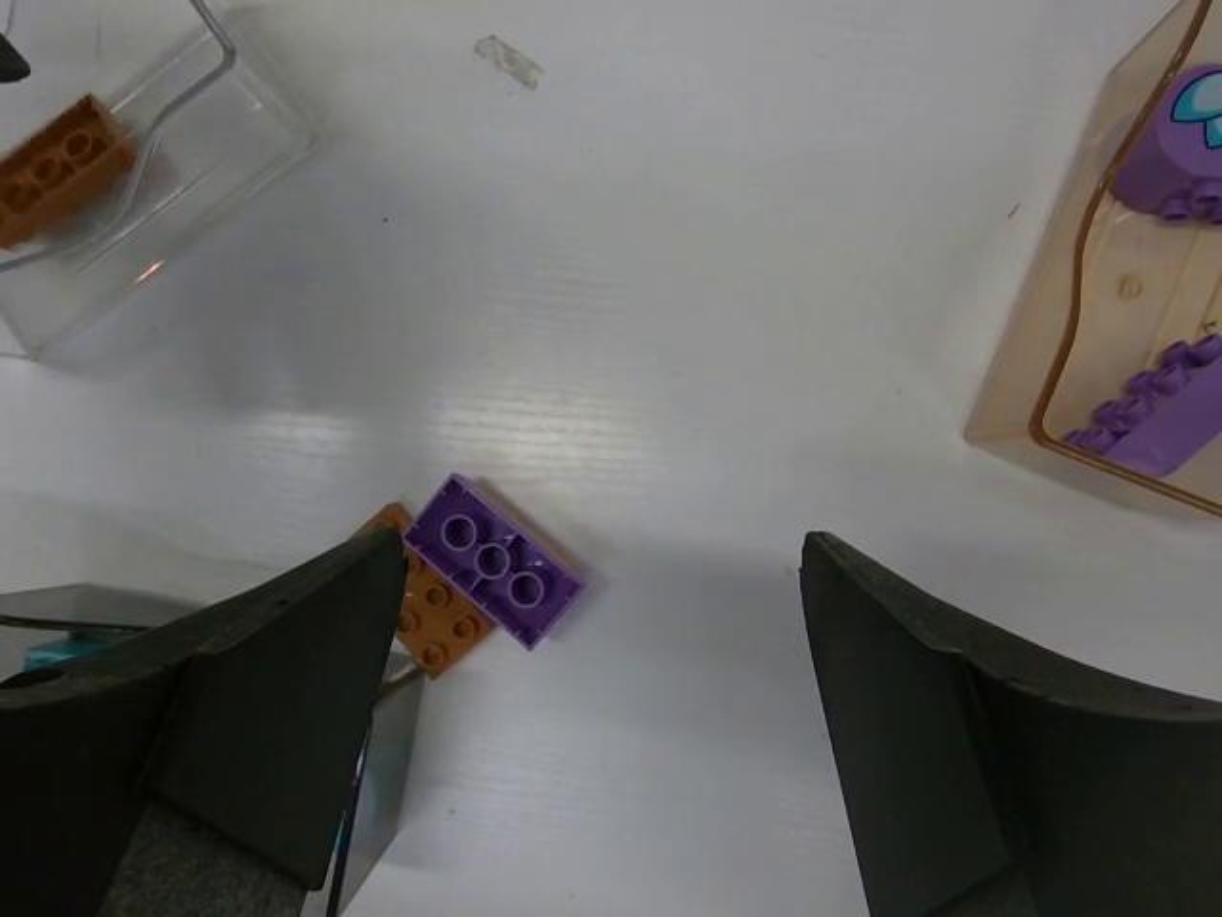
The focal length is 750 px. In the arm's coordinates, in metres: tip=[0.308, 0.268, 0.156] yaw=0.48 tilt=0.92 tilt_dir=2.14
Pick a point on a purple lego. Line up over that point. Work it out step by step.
Purple lego: at (472, 545)
Spot straight below the gripper: (655, 520)
Offset right in the picture ≈ -0.065 m
Offset up in the picture ≈ -0.009 m
Picture right, in the arm's axes = (cos(yaw), sin(yaw)) = (cos(0.48), sin(0.48)) = (0.887, 0.462)
Picture up, in the arm's axes = (-sin(yaw), cos(yaw)) = (-0.462, 0.887)
Move = offset right * picture right + offset up * picture up = -0.065 * (0.887, 0.462) + (-0.009) * (-0.462, 0.887) = (-0.053, -0.038) m
New position = tip + move = (0.308, 0.268) + (-0.053, -0.038) = (0.255, 0.230) m
Distance to move = sqrt((-0.053)^2 + (-0.038)^2) = 0.065 m
Lined up to begin with (within 0.02 m)? 0.065 >= 0.02, so no
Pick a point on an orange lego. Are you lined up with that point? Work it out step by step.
Orange lego: at (65, 167)
Spot straight below the gripper: (655, 520)
Offset right in the picture ≈ -0.232 m
Offset up in the picture ≈ 0.138 m
Picture right, in the arm's axes = (cos(yaw), sin(yaw)) = (cos(0.48), sin(0.48)) = (0.887, 0.462)
Picture up, in the arm's axes = (-sin(yaw), cos(yaw)) = (-0.462, 0.887)
Move = offset right * picture right + offset up * picture up = -0.232 * (0.887, 0.462) + 0.138 * (-0.462, 0.887) = (-0.270, 0.015) m
New position = tip + move = (0.308, 0.268) + (-0.270, 0.015) = (0.038, 0.283) m
Distance to move = sqrt((-0.270)^2 + 0.015^2) = 0.270 m
Lined up (within 0.02 m)? 0.270 >= 0.02, so no
